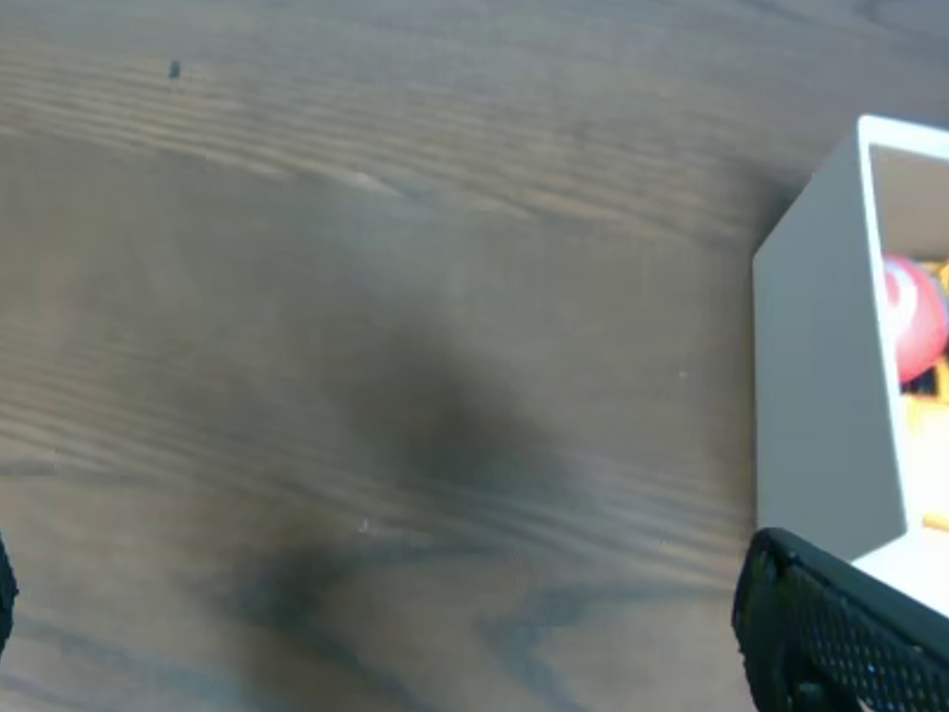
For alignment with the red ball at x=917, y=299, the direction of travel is right.
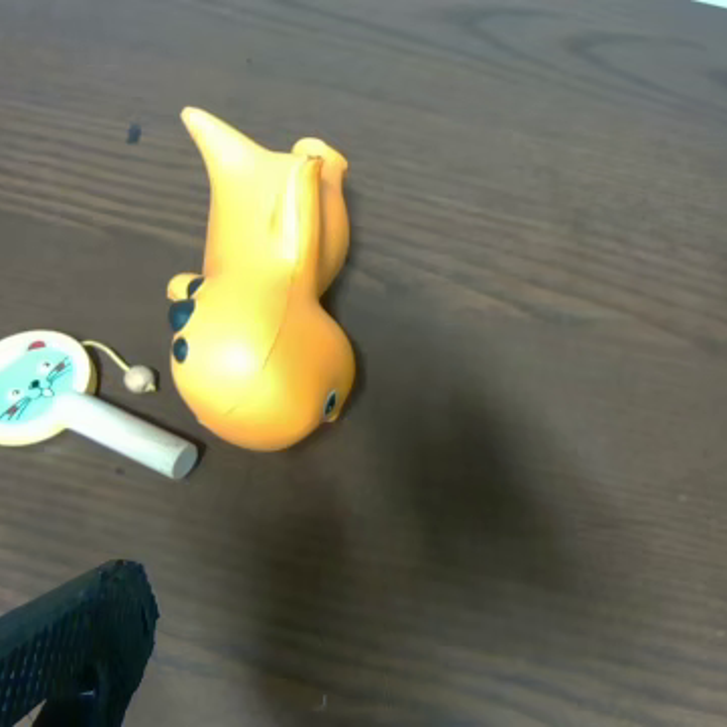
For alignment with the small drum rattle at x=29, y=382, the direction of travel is left.
